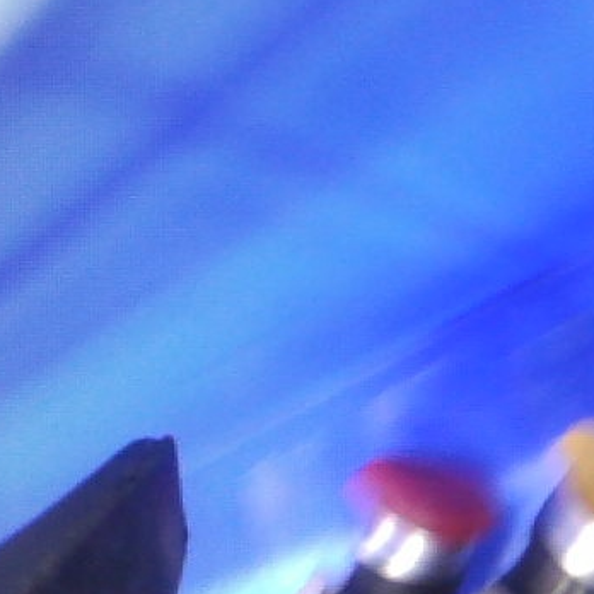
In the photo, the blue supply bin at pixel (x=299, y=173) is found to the left of the gripper.
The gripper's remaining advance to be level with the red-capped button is 7.8 cm.
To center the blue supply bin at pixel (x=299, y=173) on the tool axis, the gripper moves 2.5 cm left and 2.9 cm up.
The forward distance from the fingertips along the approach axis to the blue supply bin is 6.1 cm.
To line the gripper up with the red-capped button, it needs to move 0.4 cm right.
